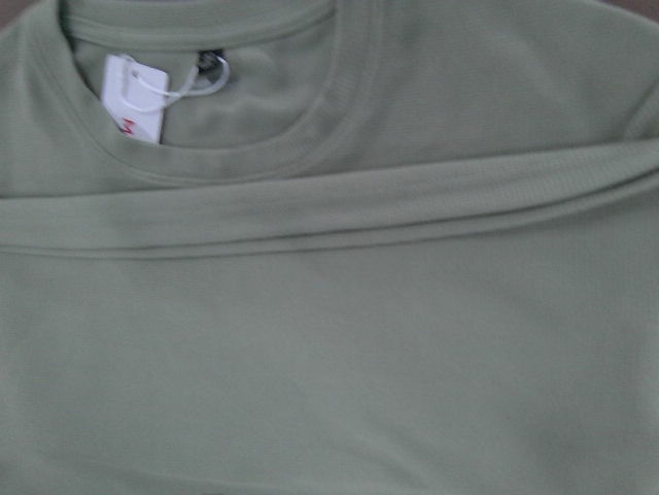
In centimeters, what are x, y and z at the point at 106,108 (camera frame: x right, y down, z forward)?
(-13.6, -8.3, 28.8)

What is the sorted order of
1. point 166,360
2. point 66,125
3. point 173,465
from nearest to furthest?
point 66,125 → point 166,360 → point 173,465

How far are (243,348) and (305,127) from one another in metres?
0.145

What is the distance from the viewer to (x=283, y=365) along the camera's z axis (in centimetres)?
30.6

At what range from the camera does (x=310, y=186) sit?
0.275 metres

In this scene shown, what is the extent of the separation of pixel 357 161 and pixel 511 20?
0.103m

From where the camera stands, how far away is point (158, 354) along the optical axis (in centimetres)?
32.5

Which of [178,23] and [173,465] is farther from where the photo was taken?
[173,465]

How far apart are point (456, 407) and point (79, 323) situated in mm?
261

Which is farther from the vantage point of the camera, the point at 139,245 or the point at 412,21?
the point at 139,245

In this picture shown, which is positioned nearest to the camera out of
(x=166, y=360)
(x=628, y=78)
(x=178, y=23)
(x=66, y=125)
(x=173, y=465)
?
(x=628, y=78)

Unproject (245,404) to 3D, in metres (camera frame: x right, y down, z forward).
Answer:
(-0.057, 0.106, 0.319)

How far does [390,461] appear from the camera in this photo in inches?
12.16

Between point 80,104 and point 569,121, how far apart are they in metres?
0.279

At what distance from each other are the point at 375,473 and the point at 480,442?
0.232 feet

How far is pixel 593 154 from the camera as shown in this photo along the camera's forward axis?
24.2 cm

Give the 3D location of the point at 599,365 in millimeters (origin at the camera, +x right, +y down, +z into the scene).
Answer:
(152, 68, 269)

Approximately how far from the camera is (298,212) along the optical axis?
0.920 ft

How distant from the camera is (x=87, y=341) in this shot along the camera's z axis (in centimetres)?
33.7

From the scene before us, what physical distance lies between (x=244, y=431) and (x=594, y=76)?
0.970ft

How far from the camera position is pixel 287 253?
289 mm

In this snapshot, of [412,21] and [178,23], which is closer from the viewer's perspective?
[412,21]

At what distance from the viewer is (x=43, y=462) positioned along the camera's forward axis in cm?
37.4
